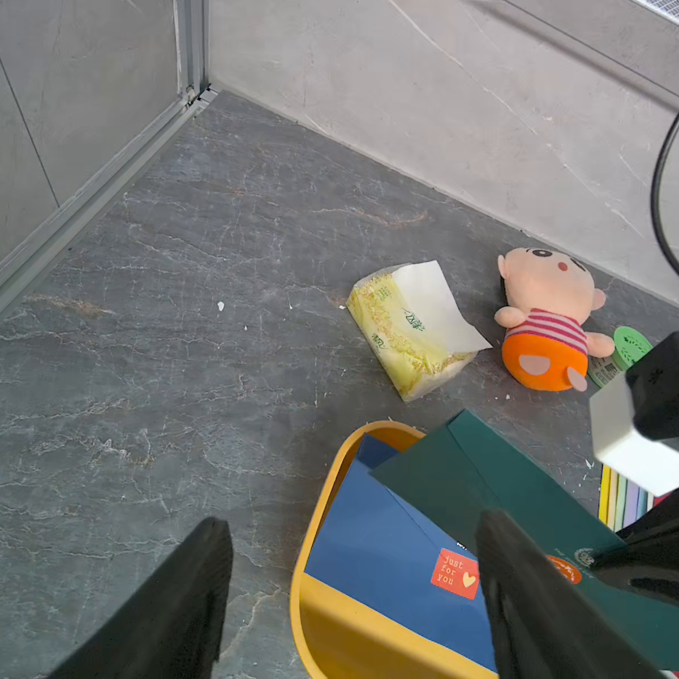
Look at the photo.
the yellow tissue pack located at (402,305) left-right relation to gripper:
right
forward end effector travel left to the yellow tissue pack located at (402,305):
0.302 meters
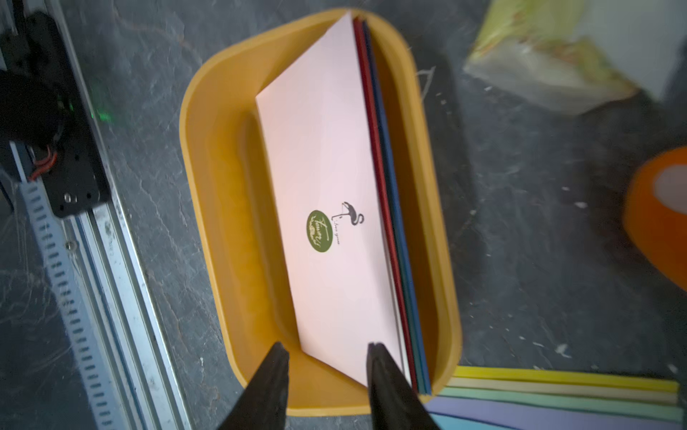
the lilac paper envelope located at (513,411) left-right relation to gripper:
right
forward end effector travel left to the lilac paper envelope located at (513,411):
0.055 meters
